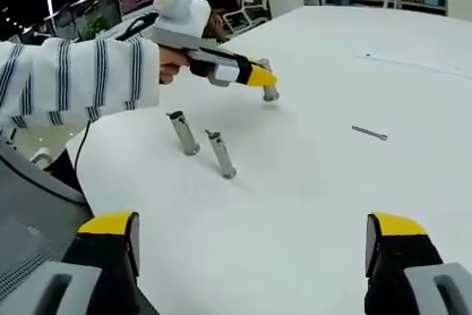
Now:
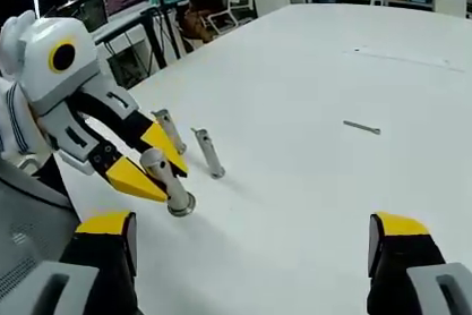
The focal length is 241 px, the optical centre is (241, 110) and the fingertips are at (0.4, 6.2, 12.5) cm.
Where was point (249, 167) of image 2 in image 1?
[259, 169]
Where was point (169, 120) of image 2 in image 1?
[183, 122]
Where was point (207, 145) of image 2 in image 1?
[220, 147]
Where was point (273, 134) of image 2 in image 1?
[283, 137]
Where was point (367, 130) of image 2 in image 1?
[374, 136]
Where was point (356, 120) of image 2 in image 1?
[364, 125]
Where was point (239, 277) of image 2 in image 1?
[243, 274]
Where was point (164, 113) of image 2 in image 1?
[179, 115]
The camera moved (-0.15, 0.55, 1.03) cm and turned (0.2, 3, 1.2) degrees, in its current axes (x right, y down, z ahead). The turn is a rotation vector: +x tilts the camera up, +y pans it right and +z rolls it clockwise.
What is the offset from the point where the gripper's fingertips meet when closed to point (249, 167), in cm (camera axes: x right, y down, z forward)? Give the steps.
Same point in image 1: (259, 169)
Lens distortion: small
Corrected for the turn = (259, 169) rotated by (-0.2, -3, -1.2) degrees = (248, 169)
Disparity in y = 169 - 167 = 2 px, too small to triangulate
Depth ≈ 27.7 cm
Right of the camera = (x - centre x) * depth / focal length = (249 - 241) * 27.7 / 241 = 0.9 cm
Down from the camera = (y - centre y) * depth / focal length = (167 - 110) * 27.7 / 241 = 6.6 cm
From the fingertips = (right, down, depth) - fingertips = (0.9, 6.6, 27.7) - (0.4, 6.2, 12.5) = (0.5, 0.4, 15.2) cm
Would closing now pinch that exact spot? no
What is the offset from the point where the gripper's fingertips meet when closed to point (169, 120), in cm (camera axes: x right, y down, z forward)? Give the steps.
Same point in image 1: (183, 122)
Lens distortion: small
Corrected for the turn = (183, 122) rotated by (-0.2, -3, -1.2) degrees = (170, 124)
Disparity in y = 124 - 120 = 4 px, too small to triangulate
Depth ≈ 29.9 cm
Right of the camera ≈ -9.3 cm
Down from the camera ≈ 1.2 cm
From the fingertips = (right, down, depth) - fingertips = (-9.3, 1.2, 29.9) - (0.4, 6.2, 12.5) = (-9.7, -5.0, 17.4) cm
Would closing now pinch that exact spot? no
